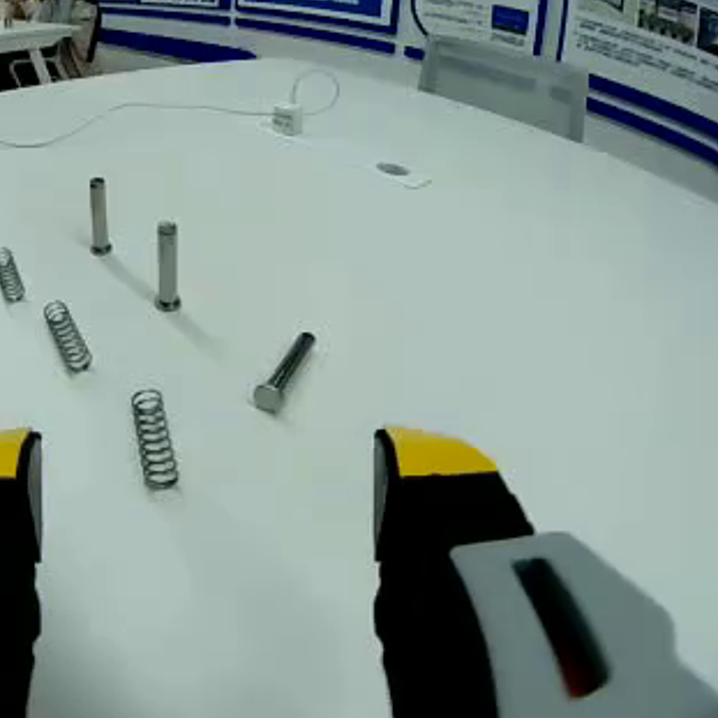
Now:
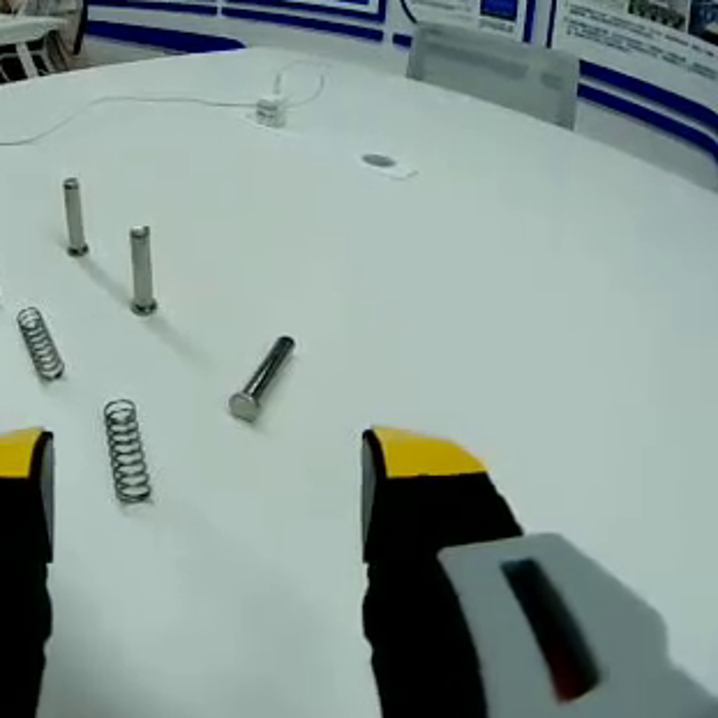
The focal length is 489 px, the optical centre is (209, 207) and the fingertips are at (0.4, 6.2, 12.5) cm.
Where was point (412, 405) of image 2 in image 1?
[428, 403]
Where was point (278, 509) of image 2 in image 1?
[298, 499]
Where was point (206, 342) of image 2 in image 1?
[229, 338]
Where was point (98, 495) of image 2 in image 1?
[125, 481]
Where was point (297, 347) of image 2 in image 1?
[317, 344]
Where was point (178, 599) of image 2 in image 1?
[201, 586]
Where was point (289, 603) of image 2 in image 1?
[307, 594]
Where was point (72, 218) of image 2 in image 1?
[97, 217]
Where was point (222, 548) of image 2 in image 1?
[245, 536]
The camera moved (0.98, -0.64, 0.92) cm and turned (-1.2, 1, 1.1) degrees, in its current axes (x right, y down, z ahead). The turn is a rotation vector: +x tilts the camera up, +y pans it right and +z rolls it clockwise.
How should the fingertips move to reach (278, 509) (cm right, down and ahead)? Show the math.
Match in image 1: (298, 499)
Lens distortion: too large to triangulate
Depth by eye ~ 18.0 cm
Right of the camera ~ 2.9 cm
Down from the camera ~ 13.0 cm
From the fingertips = (right, down, depth) - fingertips = (2.9, 13.0, 18.0) - (0.4, 6.2, 12.5) = (2.5, 6.8, 5.5) cm
Between the fingers? no
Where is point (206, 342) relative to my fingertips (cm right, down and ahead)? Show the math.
Match in image 1: (229, 338)
Lens distortion: small
Without the rotation = (229, 338) rotated by (1.2, -1, -1.1) degrees = (223, 327)
Parallax in x = 223 - 206 = 17 px
Pixels from centre = 223 - 209 = 14 px
Depth = (focal length * move right - pixels from centre * move ahead) / parallax = (489 * 0.98 - 14 * 0.92) / 17 = (479.22 - 12.88) / 17 = 466.34 / 17 = 27.4 cm
Right of the camera ~ -0.2 cm
Down from the camera ~ 7.8 cm
From the fingertips = (right, down, depth) - fingertips = (-0.2, 7.8, 27.4) - (0.4, 6.2, 12.5) = (-0.6, 1.6, 14.9) cm
Between the fingers? no
